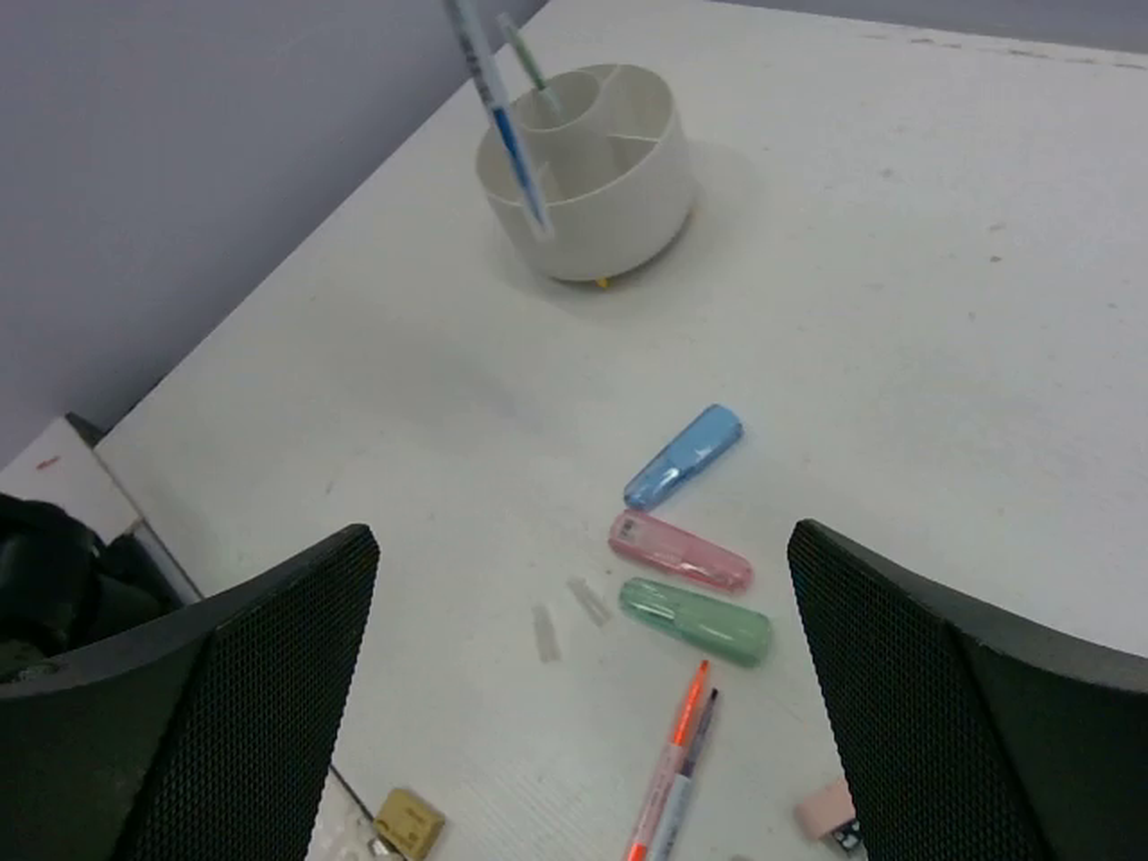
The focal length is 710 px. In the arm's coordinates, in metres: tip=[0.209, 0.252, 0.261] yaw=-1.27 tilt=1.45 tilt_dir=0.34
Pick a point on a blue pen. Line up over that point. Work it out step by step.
Blue pen: pixel (678, 793)
Spot straight below the gripper: (751, 736)
Gap right in the image ≈ -0.037 m
Gap up in the image ≈ -0.026 m
Image right, in the arm's axes = (cos(yaw), sin(yaw)) = (cos(-1.27), sin(-1.27)) = (0.296, -0.955)
Image up, in the arm's axes = (-sin(yaw), cos(yaw)) = (0.955, 0.296)
Move = gap right × image right + gap up × image up = -0.037 × (0.296, -0.955) + (-0.026) × (0.955, 0.296) = (-0.036, 0.028) m
Target = tip + move = (0.209, 0.252) + (-0.036, 0.028) = (0.173, 0.280) m
Length of the move = √((-0.036)² + 0.028²) = 0.046 m
Lined up before moving (within 0.02 m)? 0.046 ≥ 0.02, so no
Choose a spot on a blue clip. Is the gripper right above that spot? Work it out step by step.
Blue clip: pixel (714, 429)
Spot straight below the gripper: (751, 736)
Gap right in the image ≈ 0.001 m
Gap up in the image ≈ 0.171 m
Image right, in the arm's axes = (cos(yaw), sin(yaw)) = (cos(-1.27), sin(-1.27)) = (0.296, -0.955)
Image up, in the arm's axes = (-sin(yaw), cos(yaw)) = (0.955, 0.296)
Move = gap right × image right + gap up × image up = 0.001 × (0.296, -0.955) + 0.171 × (0.955, 0.296) = (0.164, 0.050) m
Target = tip + move = (0.209, 0.252) + (0.164, 0.050) = (0.373, 0.302) m
Length of the move = √(0.164² + 0.050²) = 0.171 m
Lined up (within 0.02 m)? 0.171 ≥ 0.02, so no
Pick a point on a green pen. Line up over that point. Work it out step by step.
Green pen: pixel (512, 34)
Spot straight below the gripper: (751, 736)
Gap right in the image ≈ -0.084 m
Gap up in the image ≈ 0.414 m
Image right, in the arm's axes = (cos(yaw), sin(yaw)) = (cos(-1.27), sin(-1.27)) = (0.296, -0.955)
Image up, in the arm's axes = (-sin(yaw), cos(yaw)) = (0.955, 0.296)
Move = gap right × image right + gap up × image up = -0.084 × (0.296, -0.955) + 0.414 × (0.955, 0.296) = (0.371, 0.203) m
Target = tip + move = (0.209, 0.252) + (0.371, 0.203) = (0.580, 0.455) m
Length of the move = √(0.371² + 0.203²) = 0.423 m
Lined up before moving (within 0.02 m)? 0.423 ≥ 0.02, so no
